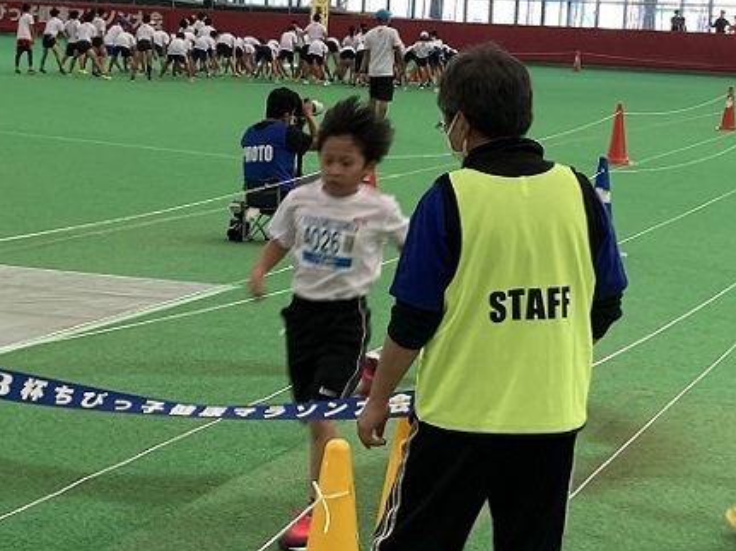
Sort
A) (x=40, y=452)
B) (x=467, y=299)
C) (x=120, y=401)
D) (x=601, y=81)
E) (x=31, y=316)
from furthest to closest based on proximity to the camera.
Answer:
(x=601, y=81) > (x=31, y=316) > (x=40, y=452) > (x=120, y=401) > (x=467, y=299)

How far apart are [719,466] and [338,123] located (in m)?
2.77

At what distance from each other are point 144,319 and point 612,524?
473cm

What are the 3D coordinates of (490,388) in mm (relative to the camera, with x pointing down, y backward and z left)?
(285, -4055, -310)

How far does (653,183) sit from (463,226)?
669 inches

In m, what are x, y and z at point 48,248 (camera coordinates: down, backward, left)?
(-0.23, -13.36, 2.66)

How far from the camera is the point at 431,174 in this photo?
65.0 feet

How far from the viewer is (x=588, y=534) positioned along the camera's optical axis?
642cm

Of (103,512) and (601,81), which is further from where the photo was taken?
(601,81)

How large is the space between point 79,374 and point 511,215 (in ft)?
17.6

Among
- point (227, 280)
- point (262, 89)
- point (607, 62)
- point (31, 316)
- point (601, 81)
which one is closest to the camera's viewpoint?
point (31, 316)

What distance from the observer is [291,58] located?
41320 mm

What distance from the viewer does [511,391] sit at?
4.05 meters

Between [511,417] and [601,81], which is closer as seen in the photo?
[511,417]

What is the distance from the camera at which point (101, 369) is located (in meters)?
9.07

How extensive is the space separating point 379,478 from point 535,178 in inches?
133

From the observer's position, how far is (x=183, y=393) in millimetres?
8582

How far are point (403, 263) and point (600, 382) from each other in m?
5.41

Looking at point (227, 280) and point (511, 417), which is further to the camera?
point (227, 280)

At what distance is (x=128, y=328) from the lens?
10.2 meters

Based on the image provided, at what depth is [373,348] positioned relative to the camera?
32.3 ft

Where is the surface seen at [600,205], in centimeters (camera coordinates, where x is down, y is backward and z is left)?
(-18, -417, -60)

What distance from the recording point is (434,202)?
13.1 ft
